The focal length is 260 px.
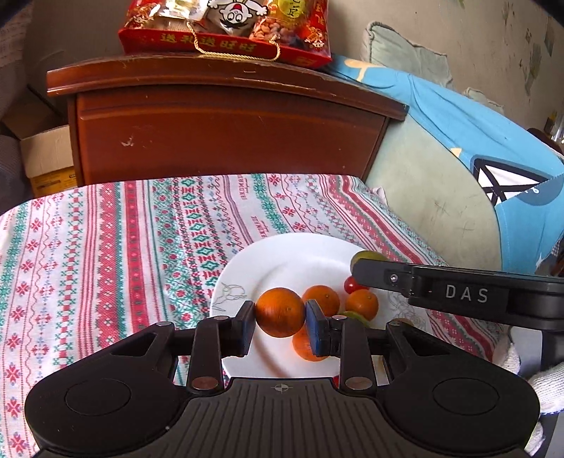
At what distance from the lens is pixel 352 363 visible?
70 millimetres

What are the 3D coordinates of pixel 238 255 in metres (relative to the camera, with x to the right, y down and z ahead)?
(-0.040, 0.011, 0.233)

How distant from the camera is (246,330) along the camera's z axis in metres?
0.112

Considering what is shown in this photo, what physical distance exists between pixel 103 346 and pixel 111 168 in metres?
0.204

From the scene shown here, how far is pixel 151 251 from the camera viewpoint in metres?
0.228

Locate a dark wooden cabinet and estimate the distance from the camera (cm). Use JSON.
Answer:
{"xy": [225, 130], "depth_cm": 28.7}

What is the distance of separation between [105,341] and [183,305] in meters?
0.071

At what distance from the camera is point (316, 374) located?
177 millimetres

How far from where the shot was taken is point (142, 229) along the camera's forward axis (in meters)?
0.244

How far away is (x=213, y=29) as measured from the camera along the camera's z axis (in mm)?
333

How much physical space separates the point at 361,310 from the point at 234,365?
0.370 feet

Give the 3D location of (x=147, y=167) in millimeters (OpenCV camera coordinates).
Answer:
(-161, -90, 274)

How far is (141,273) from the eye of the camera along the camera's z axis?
208 millimetres

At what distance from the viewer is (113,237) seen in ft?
0.747

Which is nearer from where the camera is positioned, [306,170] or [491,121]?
[491,121]

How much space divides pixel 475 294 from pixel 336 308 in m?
0.127

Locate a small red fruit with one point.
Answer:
(351, 284)

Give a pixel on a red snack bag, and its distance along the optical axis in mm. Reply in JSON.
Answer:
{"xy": [228, 29], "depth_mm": 339}

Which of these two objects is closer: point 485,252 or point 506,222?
point 506,222

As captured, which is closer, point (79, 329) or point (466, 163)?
point (79, 329)
